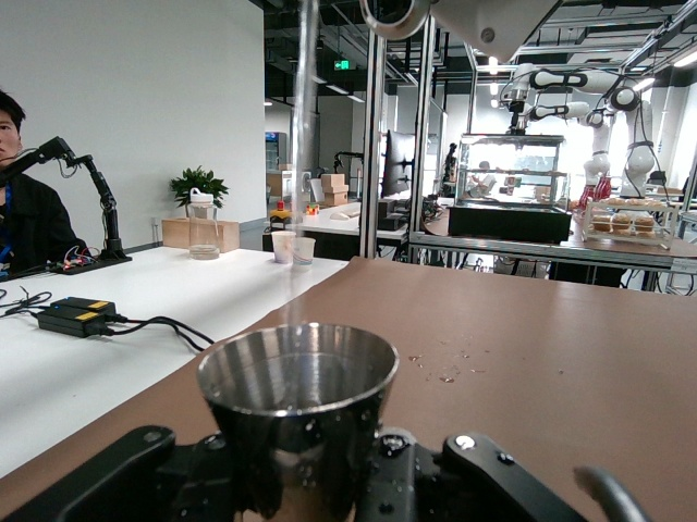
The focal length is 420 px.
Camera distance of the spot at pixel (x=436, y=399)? 0.542 m
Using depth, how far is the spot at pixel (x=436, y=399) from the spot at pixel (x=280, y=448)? 0.485 m
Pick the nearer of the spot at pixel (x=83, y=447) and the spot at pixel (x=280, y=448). the spot at pixel (x=280, y=448)
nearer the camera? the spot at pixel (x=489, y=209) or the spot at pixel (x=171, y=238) the spot at pixel (x=171, y=238)
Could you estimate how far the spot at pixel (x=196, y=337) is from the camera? 0.713 m
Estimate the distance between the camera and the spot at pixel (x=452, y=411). 0.518 m
